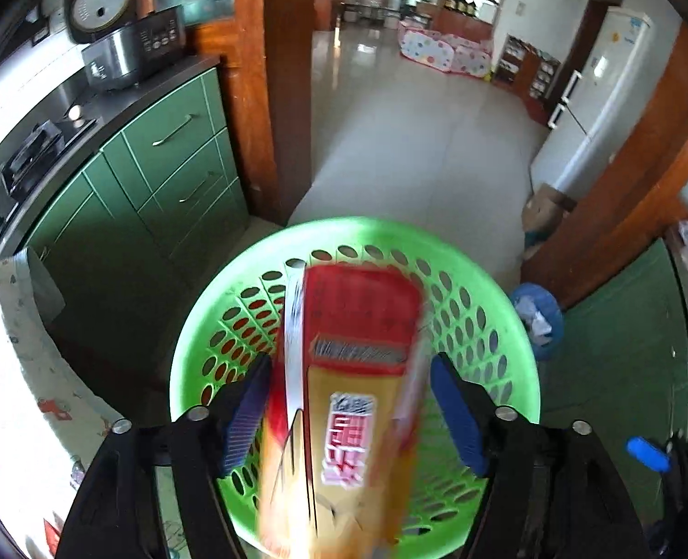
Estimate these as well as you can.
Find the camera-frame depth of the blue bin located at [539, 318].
Depth: 0.831 metres.
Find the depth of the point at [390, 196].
Depth: 1.329 metres.
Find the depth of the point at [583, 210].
Depth: 0.733 metres.
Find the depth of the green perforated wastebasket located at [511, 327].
Depth: 0.204 metres.
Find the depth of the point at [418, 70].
Depth: 2.428 metres.
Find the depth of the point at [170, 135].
Depth: 0.544 metres.
